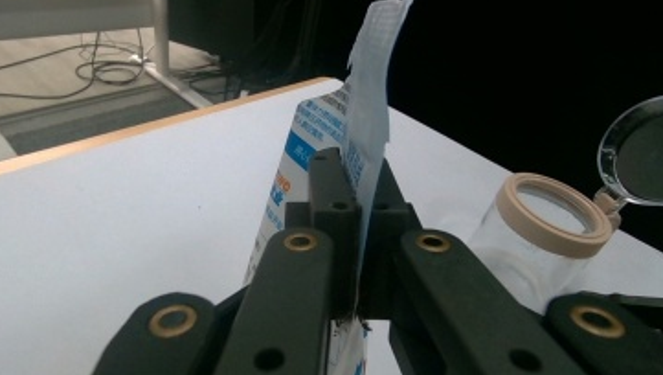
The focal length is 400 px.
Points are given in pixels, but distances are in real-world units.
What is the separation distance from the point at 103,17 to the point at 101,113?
38.2 cm

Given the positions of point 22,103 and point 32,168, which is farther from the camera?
point 22,103

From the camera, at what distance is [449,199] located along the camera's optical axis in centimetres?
44.6

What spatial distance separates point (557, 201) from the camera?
0.324 m

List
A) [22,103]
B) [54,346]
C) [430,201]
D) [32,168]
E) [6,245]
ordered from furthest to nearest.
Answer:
[22,103] > [430,201] > [32,168] > [6,245] > [54,346]

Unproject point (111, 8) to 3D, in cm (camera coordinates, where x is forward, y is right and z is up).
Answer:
(157.9, -89.3, 72.6)

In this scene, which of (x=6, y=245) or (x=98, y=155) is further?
(x=98, y=155)

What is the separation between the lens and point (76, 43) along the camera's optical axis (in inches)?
81.17

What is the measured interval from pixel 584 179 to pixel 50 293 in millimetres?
1400

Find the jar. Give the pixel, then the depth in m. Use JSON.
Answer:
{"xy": [540, 238], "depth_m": 0.281}

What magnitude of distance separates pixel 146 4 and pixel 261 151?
1632 mm

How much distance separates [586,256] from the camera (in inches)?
11.12

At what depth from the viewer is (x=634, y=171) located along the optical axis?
310 millimetres

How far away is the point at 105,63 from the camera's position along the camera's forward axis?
1954 mm

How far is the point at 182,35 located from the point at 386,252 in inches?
88.19

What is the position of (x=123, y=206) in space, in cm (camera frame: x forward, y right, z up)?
(33.0, -17.6, -1.6)

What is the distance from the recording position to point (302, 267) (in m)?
0.069

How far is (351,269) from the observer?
87 millimetres
